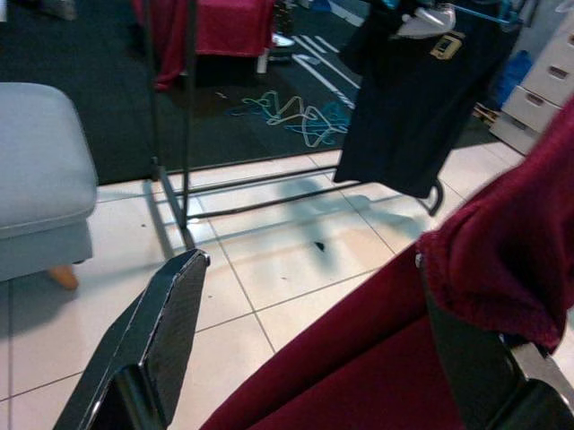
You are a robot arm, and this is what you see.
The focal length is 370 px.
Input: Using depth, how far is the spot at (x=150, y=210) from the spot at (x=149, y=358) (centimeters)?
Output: 118.3cm
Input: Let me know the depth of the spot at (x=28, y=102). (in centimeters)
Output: 89.4cm
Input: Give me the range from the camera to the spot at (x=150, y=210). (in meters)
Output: 1.175m
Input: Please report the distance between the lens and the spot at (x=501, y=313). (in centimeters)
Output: 7.0cm
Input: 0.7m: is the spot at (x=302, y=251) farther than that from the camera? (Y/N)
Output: Y
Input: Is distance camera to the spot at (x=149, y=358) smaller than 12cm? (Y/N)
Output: Y
